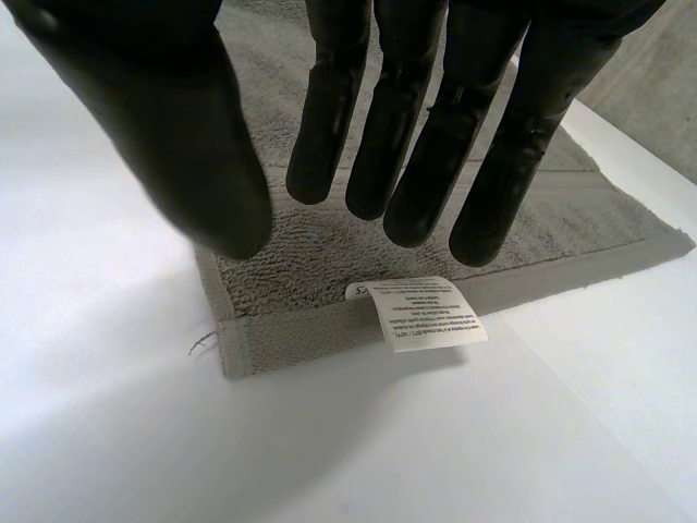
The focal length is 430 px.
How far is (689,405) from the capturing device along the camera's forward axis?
220mm

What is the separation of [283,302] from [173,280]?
0.134 ft

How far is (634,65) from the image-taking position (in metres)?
0.586

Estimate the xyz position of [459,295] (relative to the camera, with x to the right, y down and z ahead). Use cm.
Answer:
(4.6, 1.5, 17.4)

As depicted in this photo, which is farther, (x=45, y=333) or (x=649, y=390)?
(x=649, y=390)

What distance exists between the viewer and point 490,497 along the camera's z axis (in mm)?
144

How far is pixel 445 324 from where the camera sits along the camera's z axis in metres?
0.160

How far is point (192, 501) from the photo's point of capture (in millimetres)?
113

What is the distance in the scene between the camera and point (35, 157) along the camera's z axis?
6.67 inches

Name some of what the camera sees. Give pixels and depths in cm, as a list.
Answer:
- white care label (419, 311): 16.0 cm

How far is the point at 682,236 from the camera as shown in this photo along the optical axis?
1.201ft

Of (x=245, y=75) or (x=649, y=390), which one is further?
(x=245, y=75)

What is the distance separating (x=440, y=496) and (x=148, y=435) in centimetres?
9.2

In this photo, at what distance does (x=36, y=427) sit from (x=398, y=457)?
10.6cm

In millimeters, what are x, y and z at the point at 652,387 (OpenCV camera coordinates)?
(158, 66, 218)

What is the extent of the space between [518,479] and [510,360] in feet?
0.174

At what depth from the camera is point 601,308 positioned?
0.248m
